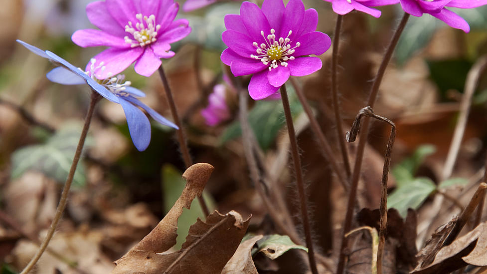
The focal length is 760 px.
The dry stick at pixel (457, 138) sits 21.4 cm from the camera.
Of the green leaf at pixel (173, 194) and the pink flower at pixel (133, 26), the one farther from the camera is the green leaf.
